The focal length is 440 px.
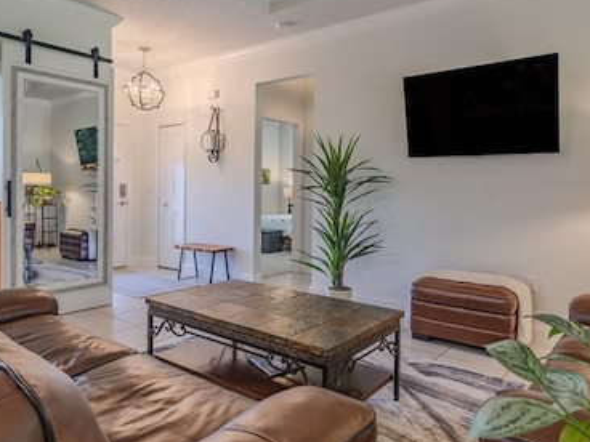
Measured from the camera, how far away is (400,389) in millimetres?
2558

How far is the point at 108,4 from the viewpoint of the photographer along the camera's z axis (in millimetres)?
4084

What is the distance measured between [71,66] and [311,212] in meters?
2.92

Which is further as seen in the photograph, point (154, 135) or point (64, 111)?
point (154, 135)

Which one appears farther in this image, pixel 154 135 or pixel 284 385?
pixel 154 135

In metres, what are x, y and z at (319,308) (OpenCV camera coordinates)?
(0.16, 0.51, 2.57)

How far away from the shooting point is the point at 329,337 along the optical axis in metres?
2.09

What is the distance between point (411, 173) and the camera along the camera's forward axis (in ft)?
13.1

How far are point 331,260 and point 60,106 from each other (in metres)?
2.93

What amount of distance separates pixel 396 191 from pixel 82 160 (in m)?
3.10

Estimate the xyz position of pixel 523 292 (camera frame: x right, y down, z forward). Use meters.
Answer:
(1.75, 0.54, 3.15)

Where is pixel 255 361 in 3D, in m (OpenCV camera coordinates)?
(-0.20, 0.80, 2.57)

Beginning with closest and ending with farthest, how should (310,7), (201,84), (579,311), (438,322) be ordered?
(579,311) → (438,322) → (310,7) → (201,84)

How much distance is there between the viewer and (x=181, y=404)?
61.8 inches

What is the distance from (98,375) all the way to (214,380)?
64 centimetres

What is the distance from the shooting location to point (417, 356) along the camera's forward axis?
10.3ft

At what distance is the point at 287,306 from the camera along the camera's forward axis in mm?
2614

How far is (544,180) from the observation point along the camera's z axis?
3233mm

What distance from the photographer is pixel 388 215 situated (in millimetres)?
4178

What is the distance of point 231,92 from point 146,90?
102cm

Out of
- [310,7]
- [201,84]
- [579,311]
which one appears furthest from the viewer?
[201,84]

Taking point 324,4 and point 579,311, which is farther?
point 324,4

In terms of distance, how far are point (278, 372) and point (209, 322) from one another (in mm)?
453
